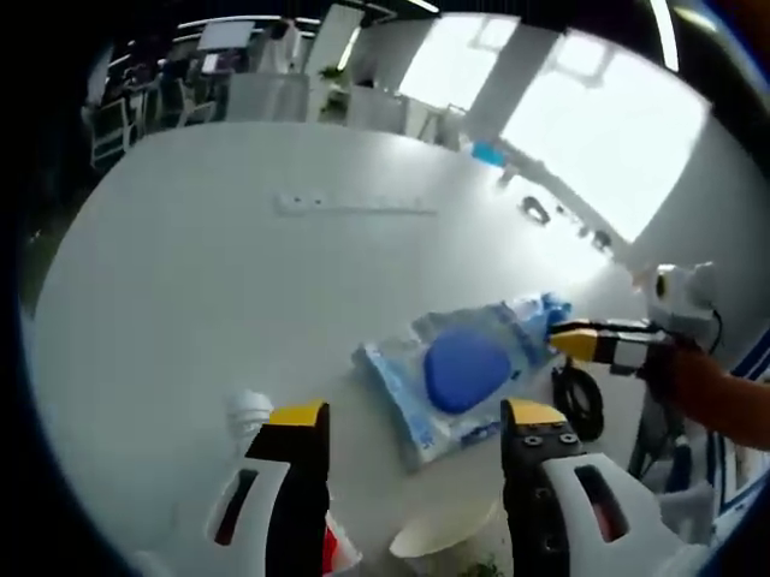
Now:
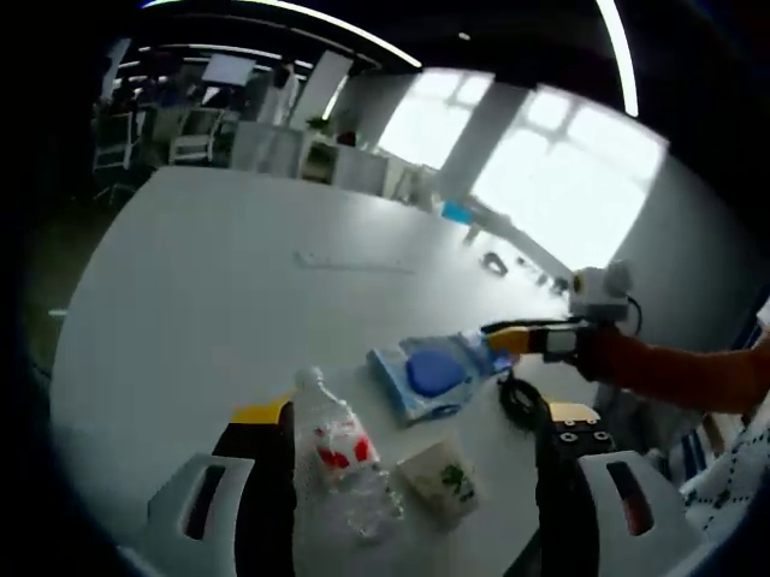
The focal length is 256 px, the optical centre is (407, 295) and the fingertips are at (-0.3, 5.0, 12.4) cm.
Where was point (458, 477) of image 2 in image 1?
[490, 574]
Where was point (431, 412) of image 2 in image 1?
[458, 443]
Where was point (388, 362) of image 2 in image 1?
[392, 362]
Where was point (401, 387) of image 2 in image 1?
[411, 406]
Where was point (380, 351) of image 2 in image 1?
[381, 345]
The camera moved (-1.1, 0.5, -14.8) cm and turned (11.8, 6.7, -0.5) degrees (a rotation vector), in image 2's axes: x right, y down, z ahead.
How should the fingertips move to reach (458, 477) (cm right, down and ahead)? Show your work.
Match in image 1: (490, 574)
Lens distortion: too large to triangulate
Depth ≈ 19.1 cm
Right of the camera ≈ 4.8 cm
Down from the camera ≈ 17.0 cm
From the fingertips = (right, down, depth) - fingertips = (4.8, 17.0, 19.1) - (-0.3, 5.0, 12.4) = (5.1, 12.0, 6.7) cm
Between the fingers? no
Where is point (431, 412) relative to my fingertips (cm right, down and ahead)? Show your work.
Match in image 1: (458, 443)
Lens distortion: significant, but it mostly cancels in the depth
With the camera's turn undone = (458, 443) rotated by (-11.8, -6.7, 0.5) degrees = (431, 521)
Parallax in y = 521 - 412 = 109 px
Pixels from centre = 521 - 295 = 226 px
Depth = (focal length × move down - pixels from centre × move ahead) / parallax = (256 × 0.5 - 226 × (-14.8)) / 109 = (128 - (-3344.8)) / 109 = 3472.8 / 109 = 31.9 cm
Right of the camera ≈ 3.1 cm
Down from the camera ≈ 15.8 cm
From the fingertips = (right, down, depth) - fingertips = (3.1, 15.8, 31.9) - (-0.3, 5.0, 12.4) = (3.4, 10.8, 19.5) cm
Between the fingers? no
